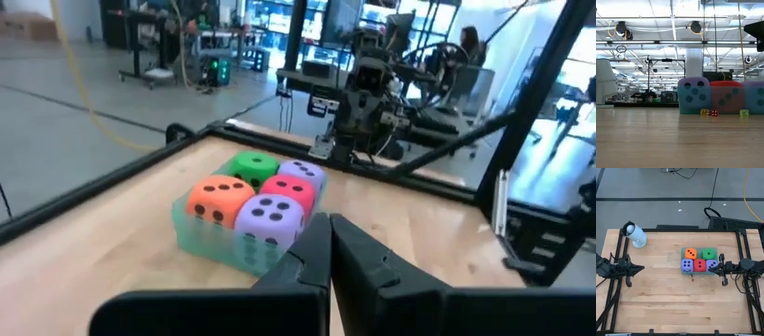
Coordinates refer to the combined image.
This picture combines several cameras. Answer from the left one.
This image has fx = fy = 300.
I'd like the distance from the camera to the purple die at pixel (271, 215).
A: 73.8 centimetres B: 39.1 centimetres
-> B
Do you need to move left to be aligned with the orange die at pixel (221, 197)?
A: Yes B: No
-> A
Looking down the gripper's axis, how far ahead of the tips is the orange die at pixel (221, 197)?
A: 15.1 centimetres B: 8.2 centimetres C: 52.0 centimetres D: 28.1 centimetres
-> D
